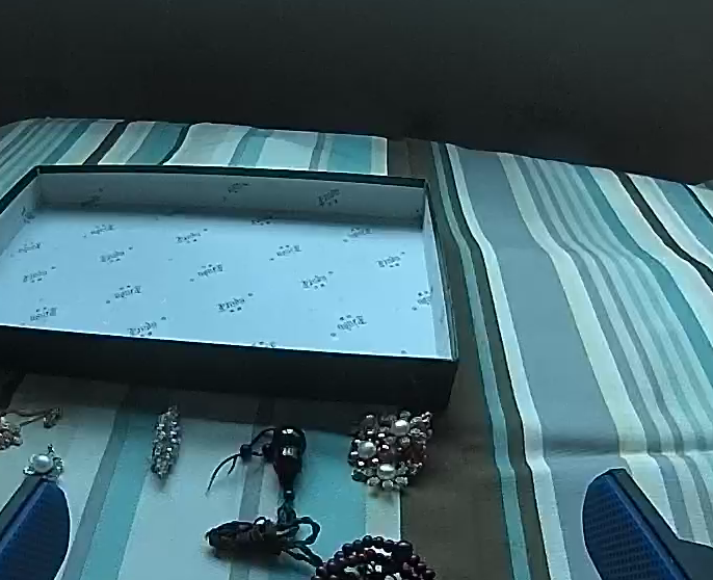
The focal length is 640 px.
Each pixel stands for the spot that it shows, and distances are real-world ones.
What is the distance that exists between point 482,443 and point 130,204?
0.34m

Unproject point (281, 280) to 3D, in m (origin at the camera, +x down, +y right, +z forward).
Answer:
(-0.007, -0.051, 0.433)

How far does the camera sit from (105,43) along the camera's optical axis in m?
0.85

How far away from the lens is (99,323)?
0.38 metres

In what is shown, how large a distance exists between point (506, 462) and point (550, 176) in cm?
41.7

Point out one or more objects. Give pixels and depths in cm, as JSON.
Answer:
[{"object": "empty shallow tray", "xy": [184, 364], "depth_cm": 32.9}, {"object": "pearl brooch", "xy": [392, 437], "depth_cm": 31.1}, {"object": "black tassel pendant", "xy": [280, 494], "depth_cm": 29.3}]

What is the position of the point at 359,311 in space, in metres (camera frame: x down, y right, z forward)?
(0.014, 0.002, 0.412)

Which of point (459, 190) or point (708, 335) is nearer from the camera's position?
point (708, 335)

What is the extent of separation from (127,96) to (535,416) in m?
0.81

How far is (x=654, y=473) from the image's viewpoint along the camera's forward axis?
307 mm

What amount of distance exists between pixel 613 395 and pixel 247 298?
240mm

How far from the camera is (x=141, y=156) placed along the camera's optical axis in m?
0.63

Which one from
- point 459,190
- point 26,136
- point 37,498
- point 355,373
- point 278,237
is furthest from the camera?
point 26,136

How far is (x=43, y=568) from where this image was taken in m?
0.09

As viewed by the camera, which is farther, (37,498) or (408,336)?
(408,336)

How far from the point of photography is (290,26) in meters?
0.84

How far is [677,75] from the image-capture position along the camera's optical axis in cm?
84.7

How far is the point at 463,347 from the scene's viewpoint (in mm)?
390
